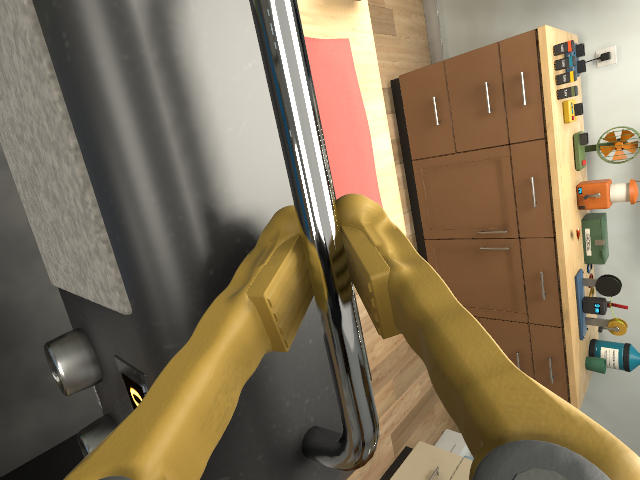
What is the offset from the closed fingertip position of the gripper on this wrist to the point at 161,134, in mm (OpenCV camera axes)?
(-49, -29, -21)

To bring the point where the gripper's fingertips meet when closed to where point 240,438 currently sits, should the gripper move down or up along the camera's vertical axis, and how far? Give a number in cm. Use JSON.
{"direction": "down", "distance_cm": 6.8}

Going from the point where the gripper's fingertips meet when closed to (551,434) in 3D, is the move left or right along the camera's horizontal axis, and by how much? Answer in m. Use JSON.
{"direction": "right", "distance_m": 0.030}

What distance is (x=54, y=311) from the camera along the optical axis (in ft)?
1.12

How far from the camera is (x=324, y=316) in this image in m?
0.12

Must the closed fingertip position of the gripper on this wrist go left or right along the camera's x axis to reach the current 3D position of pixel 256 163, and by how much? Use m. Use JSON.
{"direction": "left", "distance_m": 0.025}

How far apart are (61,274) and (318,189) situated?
0.14 metres

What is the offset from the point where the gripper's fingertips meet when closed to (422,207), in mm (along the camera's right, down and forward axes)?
(569, -180, 2091)

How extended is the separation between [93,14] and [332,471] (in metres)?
0.18

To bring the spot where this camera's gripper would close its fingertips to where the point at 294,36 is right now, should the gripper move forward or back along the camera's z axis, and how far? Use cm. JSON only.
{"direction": "back", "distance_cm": 3.4}

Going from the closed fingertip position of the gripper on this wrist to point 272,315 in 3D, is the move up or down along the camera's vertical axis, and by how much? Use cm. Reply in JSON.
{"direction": "down", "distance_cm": 2.1}

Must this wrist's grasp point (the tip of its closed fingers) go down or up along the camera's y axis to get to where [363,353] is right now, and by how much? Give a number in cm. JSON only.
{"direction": "down", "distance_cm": 3.6}

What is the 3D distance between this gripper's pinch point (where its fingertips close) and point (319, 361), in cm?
5.4

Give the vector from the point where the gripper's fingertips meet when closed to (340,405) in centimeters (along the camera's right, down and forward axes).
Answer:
(0.3, 5.4, -1.0)

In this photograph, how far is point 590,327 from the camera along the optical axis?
219.6 cm

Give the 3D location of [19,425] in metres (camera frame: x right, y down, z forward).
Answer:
(-0.243, 0.150, 0.323)

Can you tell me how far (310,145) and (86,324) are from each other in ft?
0.46

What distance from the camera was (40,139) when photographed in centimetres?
13.4

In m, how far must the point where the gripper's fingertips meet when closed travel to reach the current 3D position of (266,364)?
0.05

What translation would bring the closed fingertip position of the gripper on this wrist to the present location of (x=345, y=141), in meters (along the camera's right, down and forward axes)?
(0.037, -0.153, 0.491)
